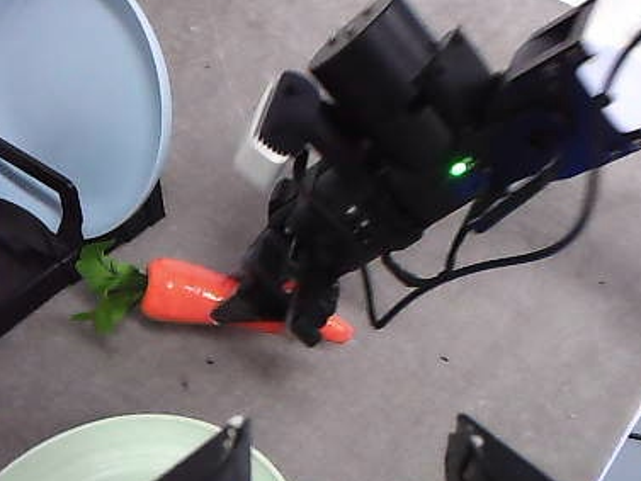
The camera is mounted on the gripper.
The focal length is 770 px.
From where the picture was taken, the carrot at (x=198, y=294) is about 54 centimetres away.
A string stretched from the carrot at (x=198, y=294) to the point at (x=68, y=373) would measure 10 centimetres.
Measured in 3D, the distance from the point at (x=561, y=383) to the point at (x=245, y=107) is 39 centimetres.
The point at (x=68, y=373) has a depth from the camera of 53 centimetres.
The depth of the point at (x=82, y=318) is 56 centimetres.
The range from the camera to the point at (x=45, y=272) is 56 centimetres.
